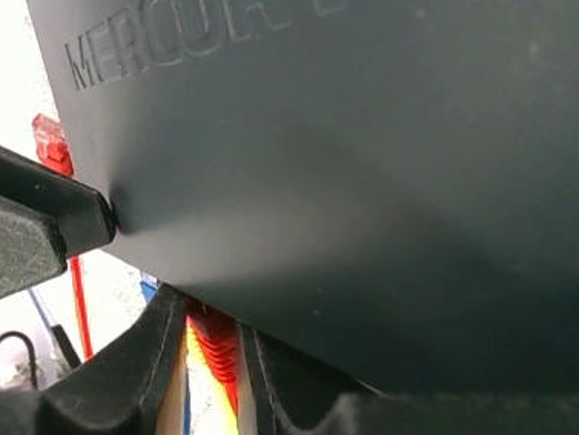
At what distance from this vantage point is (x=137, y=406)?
6.9cm

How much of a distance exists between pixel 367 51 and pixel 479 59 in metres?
0.013

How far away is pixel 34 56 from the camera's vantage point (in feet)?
0.873

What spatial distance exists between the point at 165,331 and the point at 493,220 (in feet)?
0.200

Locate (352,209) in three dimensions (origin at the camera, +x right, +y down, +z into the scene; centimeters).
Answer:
(0.8, -0.1, 7.5)

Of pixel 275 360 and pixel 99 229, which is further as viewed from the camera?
pixel 99 229

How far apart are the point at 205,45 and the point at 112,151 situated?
0.176ft

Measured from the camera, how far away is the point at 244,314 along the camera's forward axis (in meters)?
0.107

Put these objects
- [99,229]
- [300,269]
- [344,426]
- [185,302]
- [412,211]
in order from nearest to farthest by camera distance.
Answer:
1. [344,426]
2. [412,211]
3. [300,269]
4. [185,302]
5. [99,229]

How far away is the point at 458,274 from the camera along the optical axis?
0.215 feet

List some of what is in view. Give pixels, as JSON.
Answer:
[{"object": "plug", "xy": [212, 351]}]

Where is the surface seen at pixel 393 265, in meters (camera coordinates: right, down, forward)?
(0.012, 0.006, 0.073)

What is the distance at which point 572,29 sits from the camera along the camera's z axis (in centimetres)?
4.9

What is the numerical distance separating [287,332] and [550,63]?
0.059m

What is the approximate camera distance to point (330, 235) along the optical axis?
8.0cm

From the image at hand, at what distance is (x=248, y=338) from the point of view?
102 mm

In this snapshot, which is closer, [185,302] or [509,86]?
[509,86]

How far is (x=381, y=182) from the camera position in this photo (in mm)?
70
